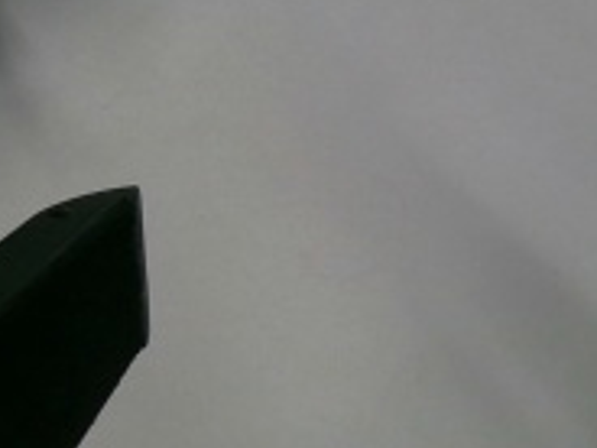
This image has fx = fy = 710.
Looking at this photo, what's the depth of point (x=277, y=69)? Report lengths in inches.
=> approx. 11.2 in
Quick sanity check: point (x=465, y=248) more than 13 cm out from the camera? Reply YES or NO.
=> YES
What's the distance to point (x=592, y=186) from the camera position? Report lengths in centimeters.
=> approx. 21.0 cm
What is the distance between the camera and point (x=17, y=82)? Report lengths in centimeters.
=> approx. 34.8 cm
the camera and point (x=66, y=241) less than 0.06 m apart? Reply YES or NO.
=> NO
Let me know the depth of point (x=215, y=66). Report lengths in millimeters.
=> approx. 299 mm
